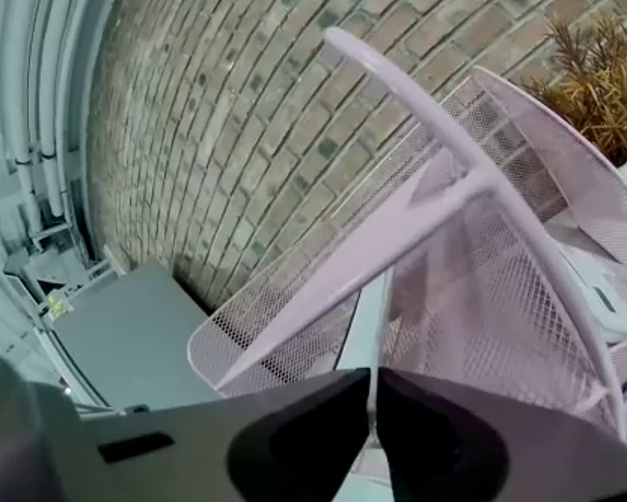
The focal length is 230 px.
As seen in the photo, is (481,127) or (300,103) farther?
(300,103)

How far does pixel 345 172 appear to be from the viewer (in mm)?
458

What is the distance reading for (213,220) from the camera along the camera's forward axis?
728 millimetres

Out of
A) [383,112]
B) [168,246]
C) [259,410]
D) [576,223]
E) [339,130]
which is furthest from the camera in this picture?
[168,246]

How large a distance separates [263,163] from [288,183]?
0.275 ft

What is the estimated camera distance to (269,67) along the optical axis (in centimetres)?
43.5

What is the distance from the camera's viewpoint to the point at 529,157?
0.861 ft

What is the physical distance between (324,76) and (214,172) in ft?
1.311

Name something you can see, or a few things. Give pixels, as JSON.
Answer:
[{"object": "organizer", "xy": [496, 285]}]

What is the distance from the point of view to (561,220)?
24.0cm

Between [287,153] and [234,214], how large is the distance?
260 mm

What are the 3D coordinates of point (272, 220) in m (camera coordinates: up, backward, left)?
(0.079, -0.609, 0.109)

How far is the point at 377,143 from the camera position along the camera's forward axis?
1.317 feet

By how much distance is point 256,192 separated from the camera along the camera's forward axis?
1.942ft

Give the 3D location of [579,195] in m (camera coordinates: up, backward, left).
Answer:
(0.073, -0.148, -0.304)

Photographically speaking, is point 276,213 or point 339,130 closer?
point 339,130

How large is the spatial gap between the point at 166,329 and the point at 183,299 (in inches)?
5.43

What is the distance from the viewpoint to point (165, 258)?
3.342 ft
